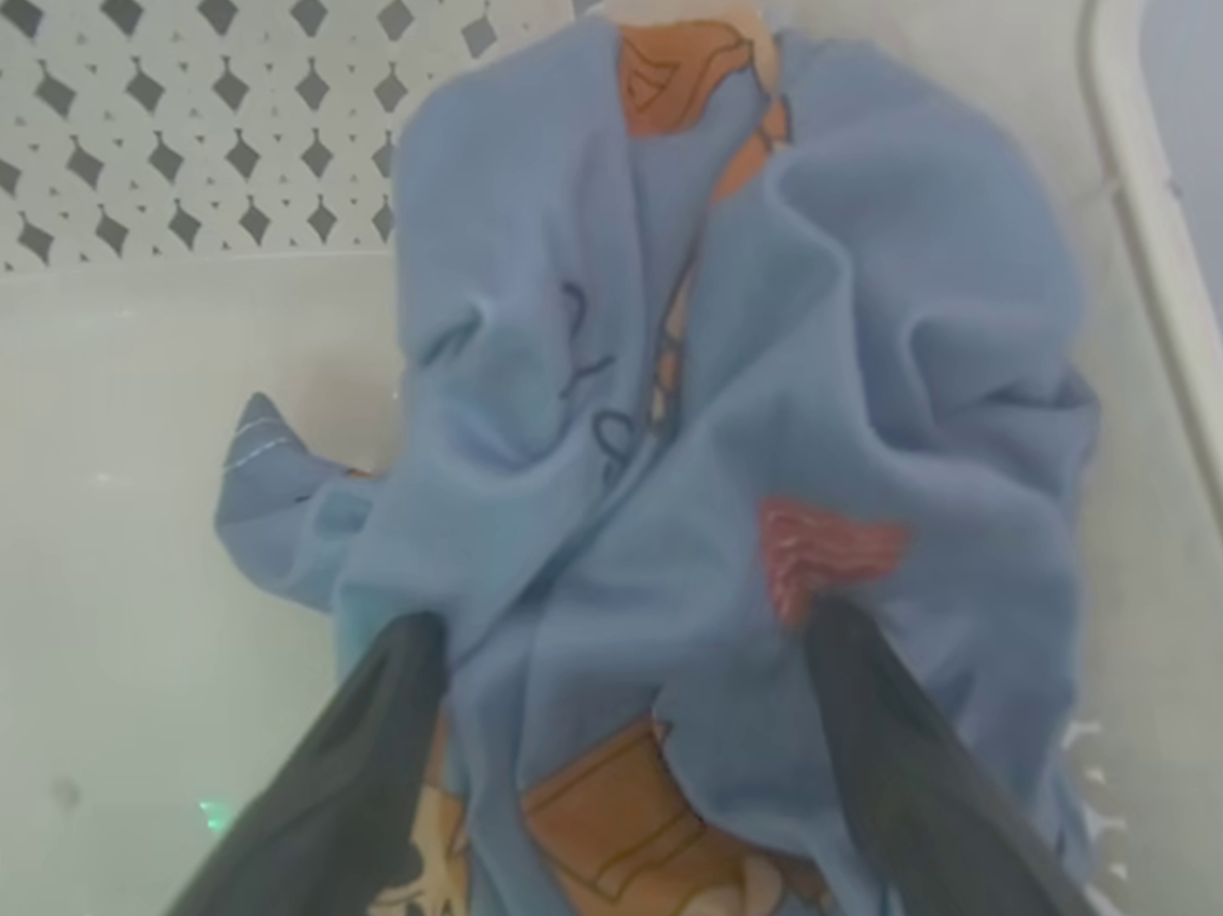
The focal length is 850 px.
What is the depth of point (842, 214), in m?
0.085
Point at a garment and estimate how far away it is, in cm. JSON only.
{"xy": [748, 403], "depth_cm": 8.5}
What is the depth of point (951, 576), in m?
0.095
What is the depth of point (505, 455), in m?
0.092
